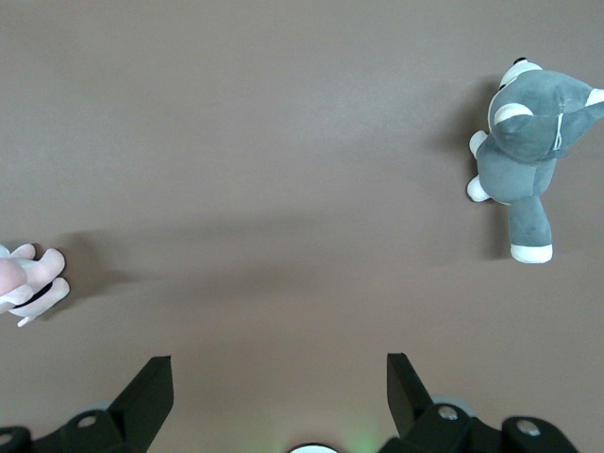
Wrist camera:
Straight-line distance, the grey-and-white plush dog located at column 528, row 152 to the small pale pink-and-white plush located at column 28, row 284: 0.751 metres.
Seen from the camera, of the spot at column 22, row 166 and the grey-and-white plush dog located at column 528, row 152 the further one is the spot at column 22, row 166.
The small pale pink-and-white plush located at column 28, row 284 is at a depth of 0.565 metres.
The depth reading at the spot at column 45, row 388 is 0.695 metres.
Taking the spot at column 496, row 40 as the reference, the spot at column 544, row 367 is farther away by 0.096 metres.
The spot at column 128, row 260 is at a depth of 0.643 metres.
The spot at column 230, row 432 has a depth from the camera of 0.700 metres.
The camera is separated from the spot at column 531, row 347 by 0.643 metres.
